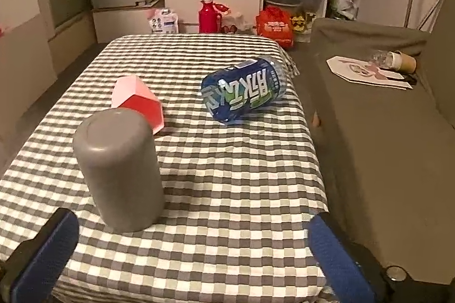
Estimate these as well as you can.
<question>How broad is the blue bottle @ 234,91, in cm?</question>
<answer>Probably around 6.4 centimeters.</answer>
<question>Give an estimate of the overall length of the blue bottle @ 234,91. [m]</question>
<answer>My estimate is 0.122 meters.</answer>
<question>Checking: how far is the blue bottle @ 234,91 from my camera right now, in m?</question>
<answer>Estimated at 0.347 meters.</answer>
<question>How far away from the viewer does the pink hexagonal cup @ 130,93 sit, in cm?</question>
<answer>Around 33.1 centimeters.</answer>
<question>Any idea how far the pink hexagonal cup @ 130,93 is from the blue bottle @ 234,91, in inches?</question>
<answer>Roughly 5.0 inches.</answer>
